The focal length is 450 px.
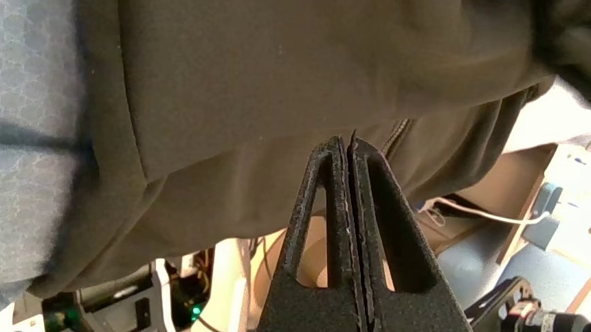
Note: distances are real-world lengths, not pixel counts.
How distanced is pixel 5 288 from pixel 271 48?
7.14 inches

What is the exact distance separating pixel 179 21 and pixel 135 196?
0.228 ft

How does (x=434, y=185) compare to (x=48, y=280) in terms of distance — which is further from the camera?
(x=434, y=185)

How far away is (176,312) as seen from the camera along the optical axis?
83.6 cm

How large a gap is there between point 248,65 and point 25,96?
0.266 ft

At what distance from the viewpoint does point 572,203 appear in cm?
141.1

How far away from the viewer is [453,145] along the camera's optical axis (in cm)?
46.5

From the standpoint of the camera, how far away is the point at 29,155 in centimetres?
16.0

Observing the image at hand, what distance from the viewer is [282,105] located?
20.6 cm

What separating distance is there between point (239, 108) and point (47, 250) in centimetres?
11.3

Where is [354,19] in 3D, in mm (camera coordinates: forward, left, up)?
(217, -29, 71)

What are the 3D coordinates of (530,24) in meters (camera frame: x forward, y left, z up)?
(0.276, -0.148, 0.089)

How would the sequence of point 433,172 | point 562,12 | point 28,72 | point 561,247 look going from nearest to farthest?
1. point 28,72
2. point 562,12
3. point 433,172
4. point 561,247

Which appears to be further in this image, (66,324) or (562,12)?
(66,324)

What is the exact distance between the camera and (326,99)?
22.7 centimetres

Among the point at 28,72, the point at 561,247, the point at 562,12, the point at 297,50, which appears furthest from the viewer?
the point at 561,247

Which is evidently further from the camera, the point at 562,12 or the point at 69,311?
the point at 69,311

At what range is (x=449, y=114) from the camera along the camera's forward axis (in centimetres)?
41.4

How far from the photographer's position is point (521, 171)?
136.7 centimetres

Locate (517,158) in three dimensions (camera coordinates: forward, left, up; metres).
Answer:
(1.361, -0.686, 0.025)

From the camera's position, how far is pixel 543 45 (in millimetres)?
287

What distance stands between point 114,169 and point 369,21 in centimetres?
13.9

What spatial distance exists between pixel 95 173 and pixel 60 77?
0.040 meters
